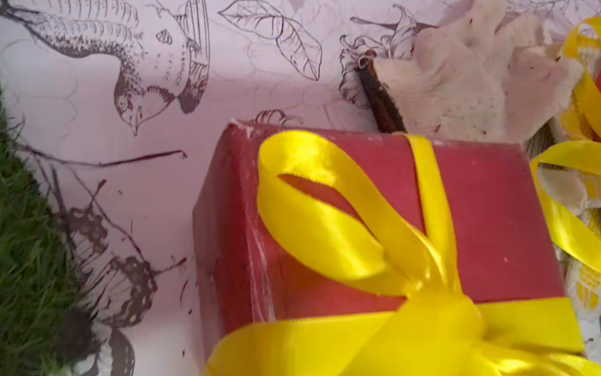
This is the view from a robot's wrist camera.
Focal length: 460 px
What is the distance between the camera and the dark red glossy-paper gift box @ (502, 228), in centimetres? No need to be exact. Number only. 18
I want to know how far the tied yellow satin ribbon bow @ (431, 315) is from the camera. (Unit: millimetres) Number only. 120
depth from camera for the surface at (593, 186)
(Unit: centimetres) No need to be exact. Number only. 31
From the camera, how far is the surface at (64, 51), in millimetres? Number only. 222
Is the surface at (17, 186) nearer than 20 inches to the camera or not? yep
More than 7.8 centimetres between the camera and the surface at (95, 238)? yep
